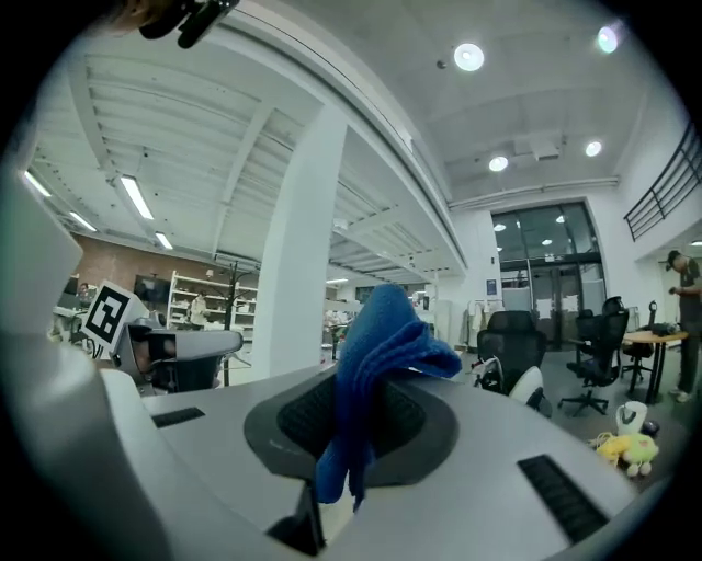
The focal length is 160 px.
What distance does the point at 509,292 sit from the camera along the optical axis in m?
3.764

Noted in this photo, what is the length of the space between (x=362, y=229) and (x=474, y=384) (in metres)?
2.413

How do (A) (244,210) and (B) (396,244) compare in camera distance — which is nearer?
(A) (244,210)

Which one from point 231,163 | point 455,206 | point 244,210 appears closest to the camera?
point 231,163

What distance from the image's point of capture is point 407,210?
1950 mm

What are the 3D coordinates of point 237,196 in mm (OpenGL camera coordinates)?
(-1758, 1261, -1979)

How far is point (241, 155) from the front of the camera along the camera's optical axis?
112.7 centimetres

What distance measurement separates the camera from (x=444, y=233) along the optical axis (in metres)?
2.629

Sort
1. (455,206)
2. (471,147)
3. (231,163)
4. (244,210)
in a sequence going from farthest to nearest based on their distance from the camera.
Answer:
(455,206) > (471,147) > (244,210) > (231,163)

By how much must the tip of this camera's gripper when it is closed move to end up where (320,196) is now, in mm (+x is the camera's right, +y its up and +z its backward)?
(-155, 446, -598)

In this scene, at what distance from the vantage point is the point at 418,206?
1.819m

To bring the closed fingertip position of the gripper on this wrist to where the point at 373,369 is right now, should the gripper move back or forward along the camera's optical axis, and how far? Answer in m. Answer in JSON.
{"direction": "back", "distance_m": 0.025}

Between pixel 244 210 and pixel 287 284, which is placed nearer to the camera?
pixel 287 284

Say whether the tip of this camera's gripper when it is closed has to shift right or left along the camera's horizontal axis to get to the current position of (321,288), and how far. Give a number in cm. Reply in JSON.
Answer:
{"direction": "left", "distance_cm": 13.6}

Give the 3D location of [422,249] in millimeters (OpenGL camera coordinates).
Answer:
(1558, 752, -3649)

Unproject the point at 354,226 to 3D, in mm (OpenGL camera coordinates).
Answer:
(-19, 944, -2728)

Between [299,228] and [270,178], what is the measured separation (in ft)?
5.842

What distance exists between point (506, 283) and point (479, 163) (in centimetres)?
379.7

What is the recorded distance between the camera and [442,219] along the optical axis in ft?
8.094

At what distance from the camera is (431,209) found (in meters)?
2.128

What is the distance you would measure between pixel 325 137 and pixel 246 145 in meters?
0.931

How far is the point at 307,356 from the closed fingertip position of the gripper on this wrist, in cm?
57.9

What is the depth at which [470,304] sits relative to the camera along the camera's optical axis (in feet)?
14.092

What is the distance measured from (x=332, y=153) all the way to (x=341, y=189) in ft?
4.206

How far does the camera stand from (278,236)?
616mm

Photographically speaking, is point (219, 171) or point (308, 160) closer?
point (308, 160)

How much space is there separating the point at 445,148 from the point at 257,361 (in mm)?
6041
